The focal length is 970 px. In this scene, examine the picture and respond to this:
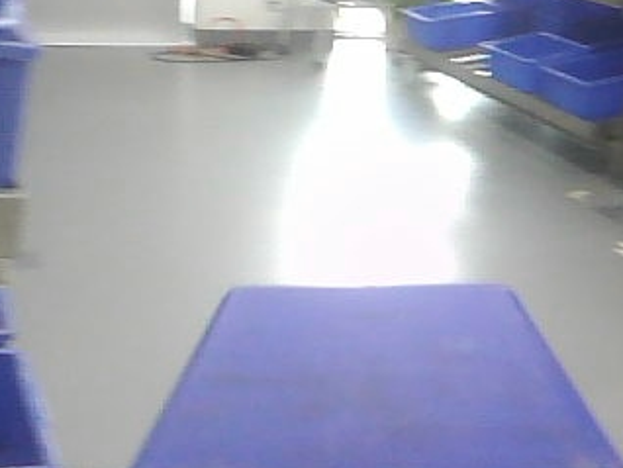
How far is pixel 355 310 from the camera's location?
117 mm

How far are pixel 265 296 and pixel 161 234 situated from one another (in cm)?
295.2

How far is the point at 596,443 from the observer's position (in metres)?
0.080

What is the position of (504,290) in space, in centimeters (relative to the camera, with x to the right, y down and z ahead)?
(2.4, 0.7, 11.8)

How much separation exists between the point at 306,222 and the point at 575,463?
3.079 meters

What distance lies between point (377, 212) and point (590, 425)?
3198 millimetres

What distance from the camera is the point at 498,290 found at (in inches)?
4.66

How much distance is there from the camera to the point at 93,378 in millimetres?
2208

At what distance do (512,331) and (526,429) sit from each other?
2.4 centimetres

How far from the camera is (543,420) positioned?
3.33 inches

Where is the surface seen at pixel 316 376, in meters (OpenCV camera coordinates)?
(0.000, 0.015, 0.098)

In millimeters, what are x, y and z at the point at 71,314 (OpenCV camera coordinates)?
(-611, 206, 2513)

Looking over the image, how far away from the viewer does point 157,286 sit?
2667mm

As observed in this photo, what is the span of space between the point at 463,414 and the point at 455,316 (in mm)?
26

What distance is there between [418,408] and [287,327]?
26mm

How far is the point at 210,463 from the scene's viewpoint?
0.079 meters

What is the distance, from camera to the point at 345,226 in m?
3.132

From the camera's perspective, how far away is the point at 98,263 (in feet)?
9.243
